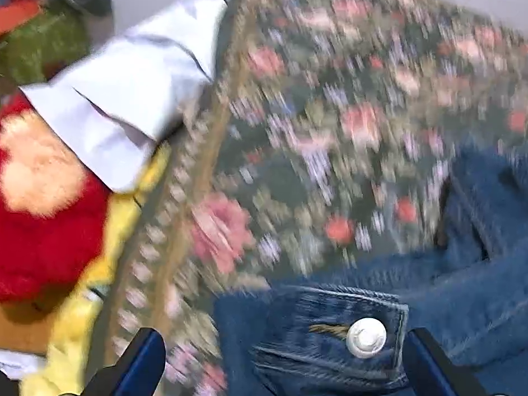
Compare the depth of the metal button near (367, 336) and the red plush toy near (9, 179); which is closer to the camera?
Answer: Pretty sure it's the metal button.
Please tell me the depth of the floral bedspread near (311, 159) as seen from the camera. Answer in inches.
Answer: It's roughly 11.1 inches from the lens.
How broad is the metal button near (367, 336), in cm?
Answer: It's about 2.0 centimeters across.
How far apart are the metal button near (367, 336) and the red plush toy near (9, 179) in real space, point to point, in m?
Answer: They're about 0.363 meters apart.
